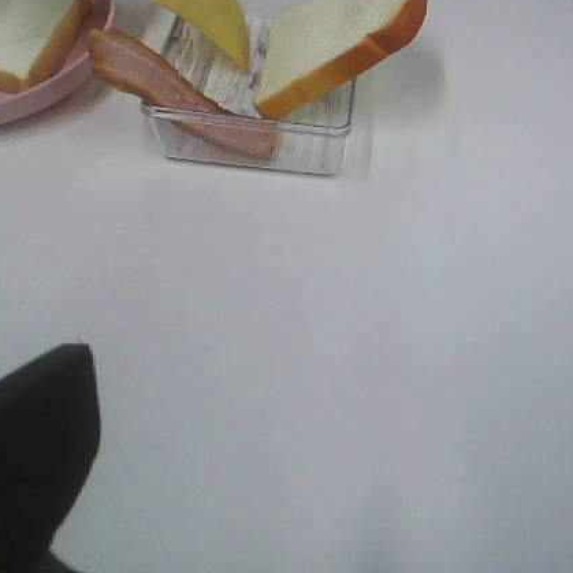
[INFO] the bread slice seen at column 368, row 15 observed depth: 17.5 inches
